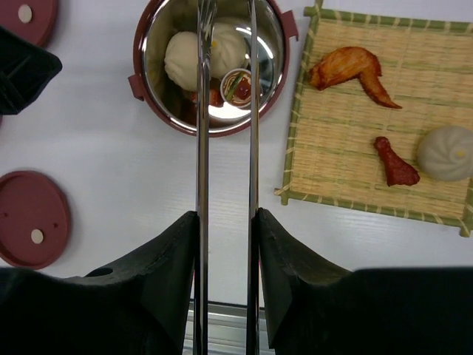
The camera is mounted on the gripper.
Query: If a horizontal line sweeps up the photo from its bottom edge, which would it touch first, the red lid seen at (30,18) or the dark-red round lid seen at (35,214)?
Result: The dark-red round lid.
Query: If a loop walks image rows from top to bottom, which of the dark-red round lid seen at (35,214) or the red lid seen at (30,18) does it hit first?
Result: The red lid.
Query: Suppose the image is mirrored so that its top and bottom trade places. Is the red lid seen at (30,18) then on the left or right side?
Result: Left.
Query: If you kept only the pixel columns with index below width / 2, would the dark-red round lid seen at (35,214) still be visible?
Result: Yes.
